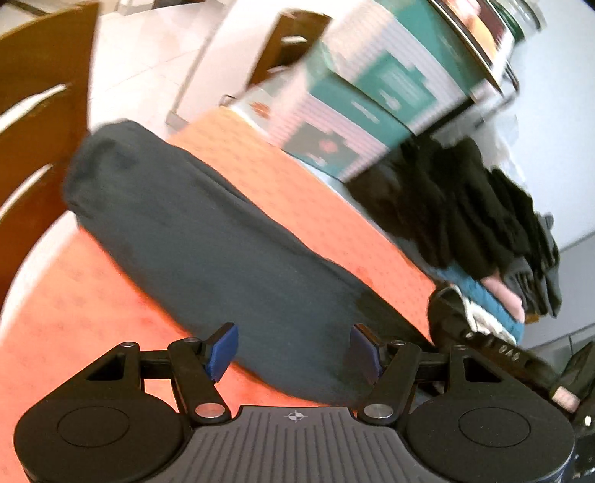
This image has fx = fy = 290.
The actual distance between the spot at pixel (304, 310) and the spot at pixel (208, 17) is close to 307.9 centimetres.
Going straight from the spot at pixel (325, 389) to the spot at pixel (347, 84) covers 35.6 centimetres.
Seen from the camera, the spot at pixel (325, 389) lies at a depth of 27.0 centimetres.
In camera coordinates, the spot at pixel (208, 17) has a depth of 209.7 centimetres.
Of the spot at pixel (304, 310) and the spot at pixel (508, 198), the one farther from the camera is the spot at pixel (508, 198).
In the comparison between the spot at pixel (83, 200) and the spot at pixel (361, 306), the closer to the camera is the spot at pixel (83, 200).
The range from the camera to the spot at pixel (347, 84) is 31.5 centimetres.
